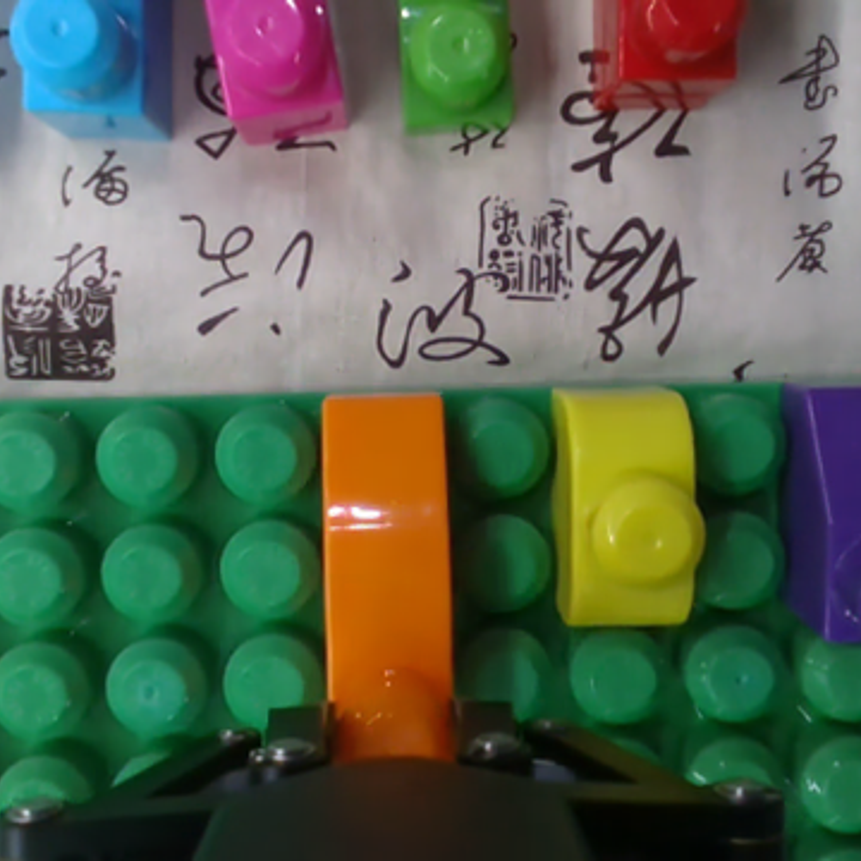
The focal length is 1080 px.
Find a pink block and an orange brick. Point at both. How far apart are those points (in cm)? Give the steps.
Pink block: pixel (266, 37), depth ≈ 26.2 cm
Orange brick: pixel (383, 431), depth ≈ 27.6 cm
Gap in the image plane ≈ 9.9 cm
Depth gap = 27.6 − 26.2 = 1.4 cm
Straight-line distance = √(gap in the image plane² + depth gap²) = √(9.9² + 1.4²) = 10.0 cm
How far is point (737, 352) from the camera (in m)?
0.324
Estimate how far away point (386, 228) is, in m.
0.320
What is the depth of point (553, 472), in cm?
29.4
